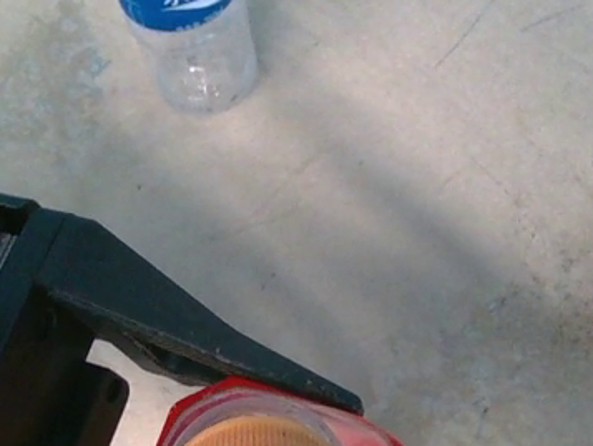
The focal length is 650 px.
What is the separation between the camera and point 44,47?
42.5 cm

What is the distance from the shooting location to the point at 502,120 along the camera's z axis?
14.69 inches

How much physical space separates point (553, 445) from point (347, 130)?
0.194 meters

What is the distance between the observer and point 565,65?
1.271 feet

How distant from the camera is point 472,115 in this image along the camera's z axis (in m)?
0.376

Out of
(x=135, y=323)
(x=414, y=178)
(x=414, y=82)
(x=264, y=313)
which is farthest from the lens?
(x=414, y=82)

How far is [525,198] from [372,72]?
0.116 metres

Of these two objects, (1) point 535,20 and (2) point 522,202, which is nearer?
(2) point 522,202

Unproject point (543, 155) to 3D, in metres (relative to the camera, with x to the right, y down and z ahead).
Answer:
(0.132, -0.035, 0.361)

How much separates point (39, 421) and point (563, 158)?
30.1cm

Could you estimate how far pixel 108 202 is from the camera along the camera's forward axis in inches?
14.43

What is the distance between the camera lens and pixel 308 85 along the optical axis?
0.394 metres

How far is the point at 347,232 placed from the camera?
34.7 cm

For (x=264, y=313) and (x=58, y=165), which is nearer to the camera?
(x=264, y=313)

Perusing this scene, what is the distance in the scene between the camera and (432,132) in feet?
1.224

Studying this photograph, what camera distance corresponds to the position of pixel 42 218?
15.1 cm

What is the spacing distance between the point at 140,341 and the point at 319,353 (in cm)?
16.6

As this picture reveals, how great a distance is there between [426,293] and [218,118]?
6.23 inches

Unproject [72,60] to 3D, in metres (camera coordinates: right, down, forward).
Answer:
(-0.144, -0.104, 0.418)

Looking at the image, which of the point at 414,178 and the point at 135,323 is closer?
the point at 135,323

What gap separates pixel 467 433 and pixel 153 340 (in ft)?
0.654

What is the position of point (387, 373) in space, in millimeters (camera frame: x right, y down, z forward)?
(44, 72, 310)

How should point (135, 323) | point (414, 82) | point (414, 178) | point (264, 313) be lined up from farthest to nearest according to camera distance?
point (414, 82) → point (414, 178) → point (264, 313) → point (135, 323)
